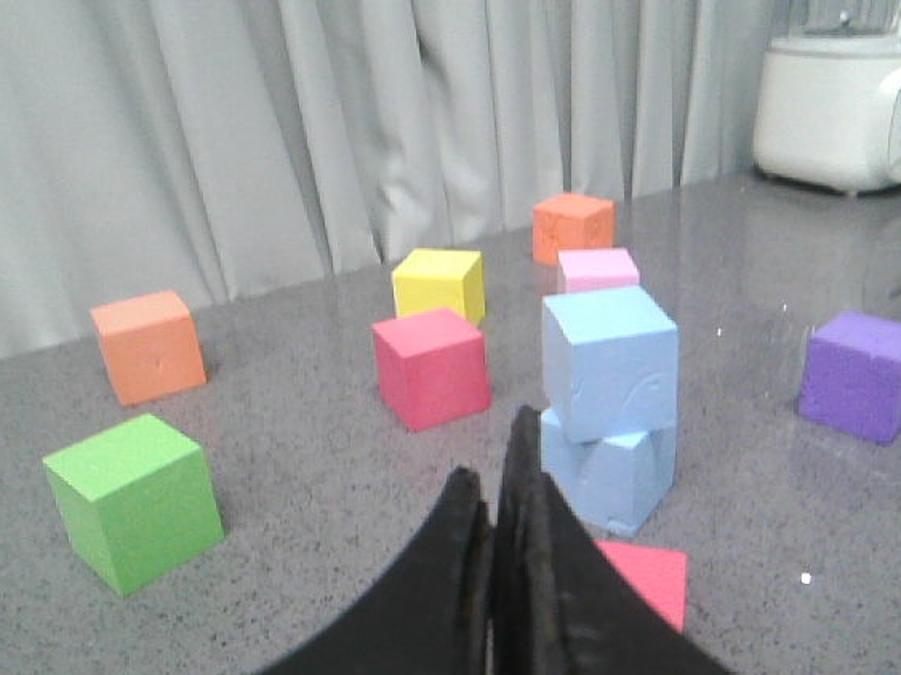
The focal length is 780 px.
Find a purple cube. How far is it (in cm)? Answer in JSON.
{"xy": [868, 360], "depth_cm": 49.5}
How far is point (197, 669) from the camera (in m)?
0.368
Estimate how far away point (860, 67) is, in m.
0.907
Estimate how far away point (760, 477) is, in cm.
48.2
